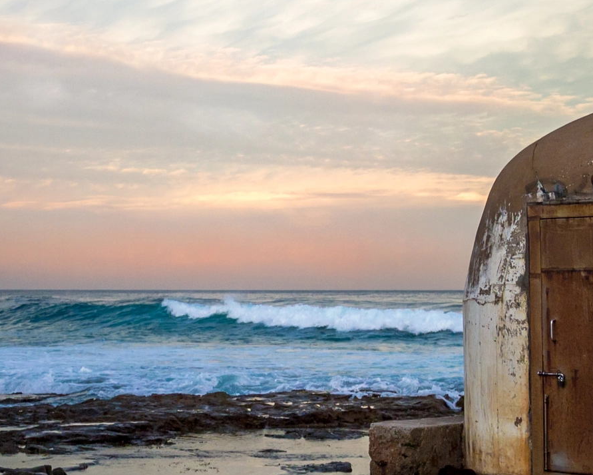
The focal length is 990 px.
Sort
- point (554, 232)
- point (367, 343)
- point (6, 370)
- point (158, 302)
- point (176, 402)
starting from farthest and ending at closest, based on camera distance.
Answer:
1. point (158, 302)
2. point (367, 343)
3. point (6, 370)
4. point (176, 402)
5. point (554, 232)

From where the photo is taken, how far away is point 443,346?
1246 inches

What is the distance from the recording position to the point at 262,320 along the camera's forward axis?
4148 centimetres

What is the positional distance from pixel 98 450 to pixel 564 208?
8268 millimetres

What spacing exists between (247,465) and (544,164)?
240 inches

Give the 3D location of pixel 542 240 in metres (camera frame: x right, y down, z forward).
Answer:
(1.84, 0.02, 7.33)

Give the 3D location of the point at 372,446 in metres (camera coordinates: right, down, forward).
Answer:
(0.64, 1.73, 8.37)

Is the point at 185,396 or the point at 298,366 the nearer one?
the point at 185,396

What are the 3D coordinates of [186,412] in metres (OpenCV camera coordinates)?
(-1.73, 2.80, 16.53)

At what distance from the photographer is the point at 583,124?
7.44 m

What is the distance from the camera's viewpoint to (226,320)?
42.4 m

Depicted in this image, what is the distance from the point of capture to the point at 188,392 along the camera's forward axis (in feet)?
68.5

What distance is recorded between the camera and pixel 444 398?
18978mm

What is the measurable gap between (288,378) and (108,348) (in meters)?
11.4

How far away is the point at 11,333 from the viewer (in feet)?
133

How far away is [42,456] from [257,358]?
49.7 feet

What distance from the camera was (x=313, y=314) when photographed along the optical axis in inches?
1632

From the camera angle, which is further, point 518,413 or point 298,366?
point 298,366

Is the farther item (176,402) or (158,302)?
(158,302)

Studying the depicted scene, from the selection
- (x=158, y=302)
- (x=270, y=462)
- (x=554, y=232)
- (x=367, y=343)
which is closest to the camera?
(x=554, y=232)

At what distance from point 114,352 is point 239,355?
387cm

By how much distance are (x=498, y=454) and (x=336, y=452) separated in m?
5.43

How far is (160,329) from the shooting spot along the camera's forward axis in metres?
40.2
